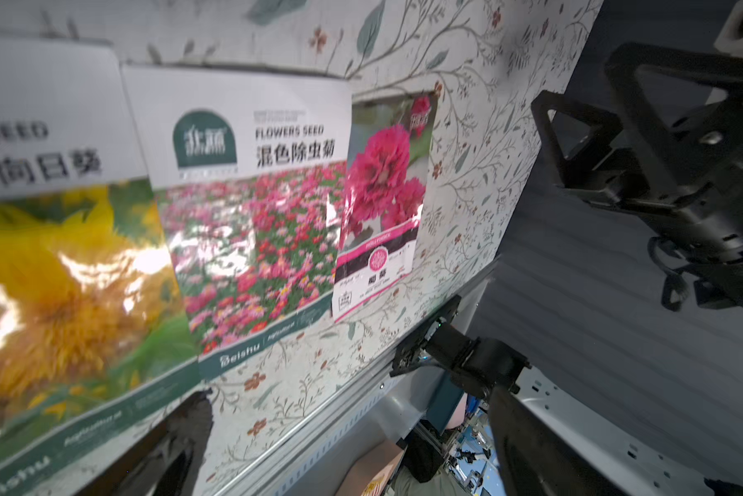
Q: From the camera's view, is it untrue that the rose-print packet at pixel [393, 123] is not to the right of the sunflower packet at pixel [72, 344]?
A: yes
Q: From the camera's view, can you rule out the rose-print packet at pixel [393, 123] being to the left of the sunflower packet at pixel [72, 344]?
A: yes
